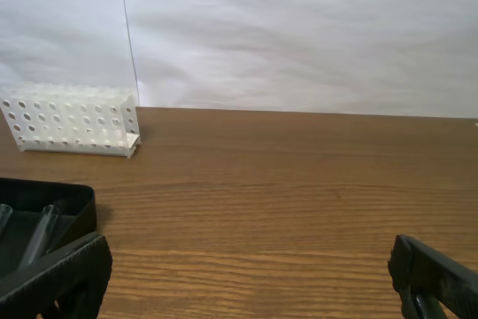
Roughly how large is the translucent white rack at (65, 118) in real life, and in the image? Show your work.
True size ≈ 19.2 cm
Edges: (4, 114), (137, 123)
Apparent size = √((137 - 4)² + (123 - 114)²) = 133 px
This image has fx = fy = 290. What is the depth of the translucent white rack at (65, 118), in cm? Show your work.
Distance = focal length · true size / apparent size = 290 · 19.2 / 133 = 41.9 cm
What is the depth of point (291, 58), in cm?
57.8
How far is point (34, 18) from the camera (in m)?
0.533
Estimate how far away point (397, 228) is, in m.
0.352
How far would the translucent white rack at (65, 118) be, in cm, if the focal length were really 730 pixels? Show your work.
Distance = focal length · true size / apparent size = 730 · 19.2 / 133 = 105.4 cm
